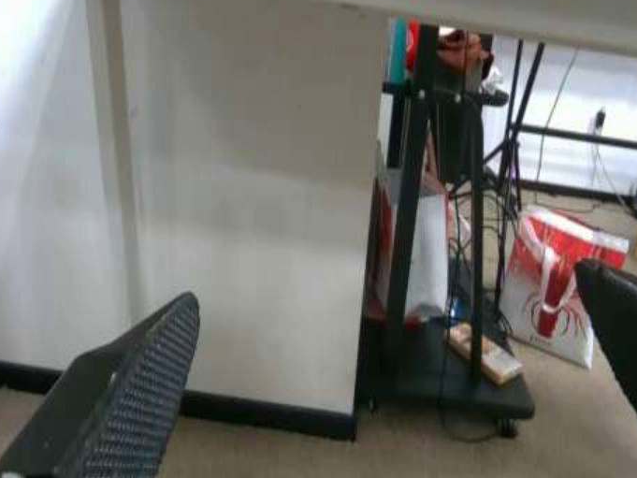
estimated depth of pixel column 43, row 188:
89.0 cm
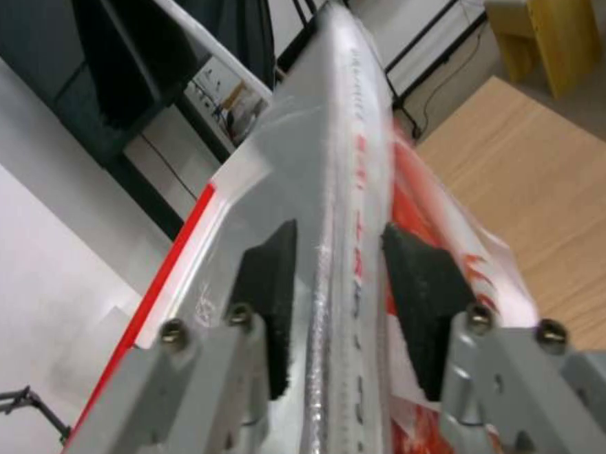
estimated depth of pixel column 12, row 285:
80.6 cm
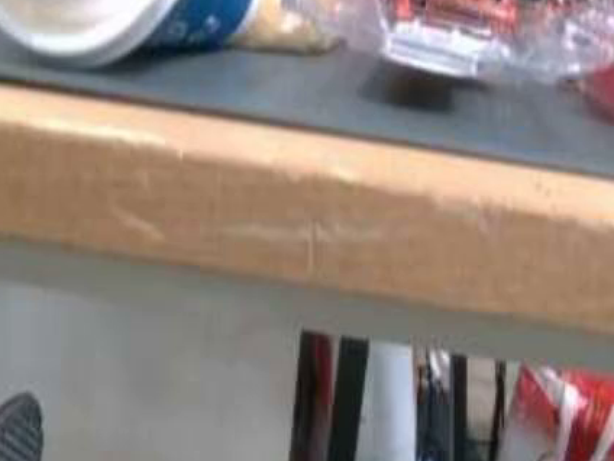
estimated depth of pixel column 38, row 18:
19.8 cm
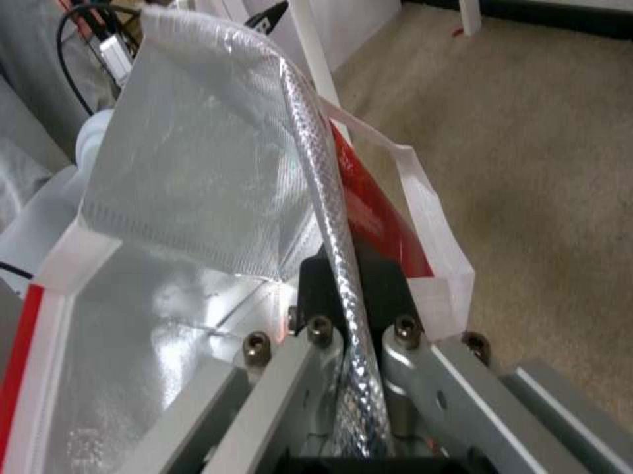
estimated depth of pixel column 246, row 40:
14.2 cm
